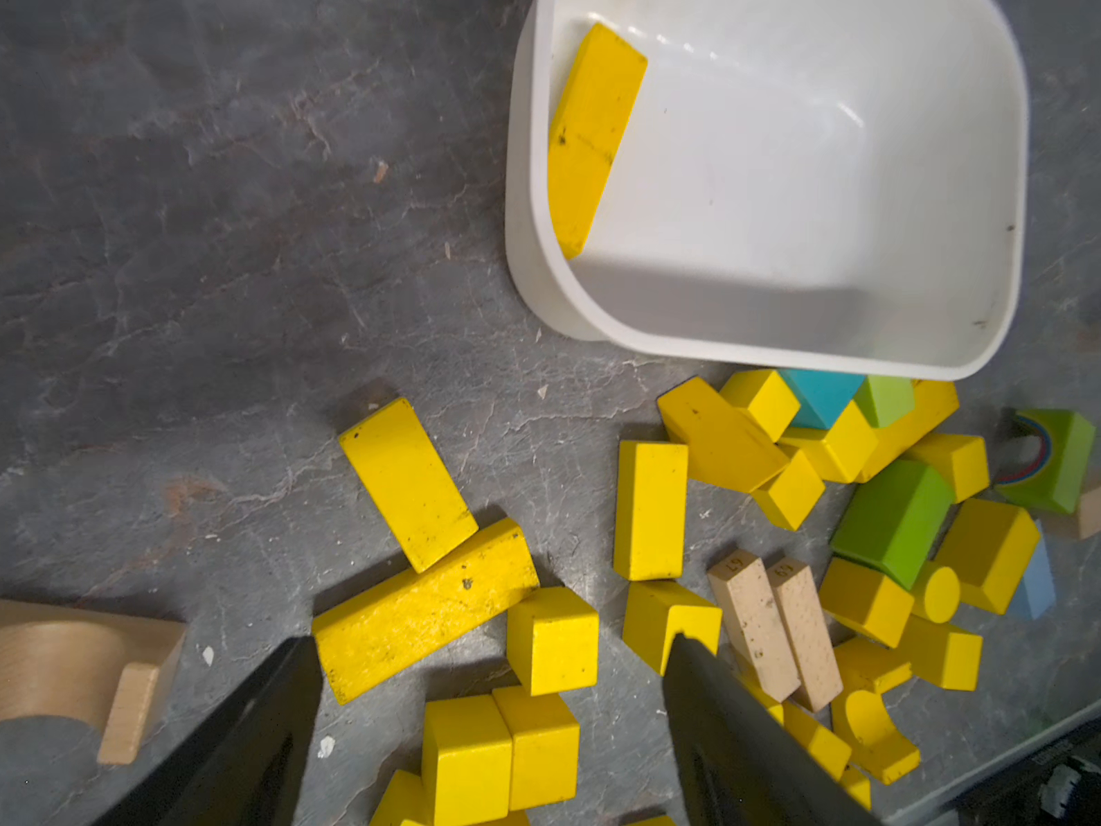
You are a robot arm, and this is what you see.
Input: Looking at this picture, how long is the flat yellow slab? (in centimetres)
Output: about 6.1 cm
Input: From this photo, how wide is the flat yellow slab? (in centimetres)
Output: about 3.1 cm
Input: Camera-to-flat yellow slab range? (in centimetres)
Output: about 18.5 cm
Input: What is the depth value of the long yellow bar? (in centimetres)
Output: about 18.9 cm
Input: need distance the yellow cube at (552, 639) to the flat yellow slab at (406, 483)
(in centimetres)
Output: about 8.5 cm
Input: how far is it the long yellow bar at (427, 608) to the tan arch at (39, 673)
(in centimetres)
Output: about 12.7 cm
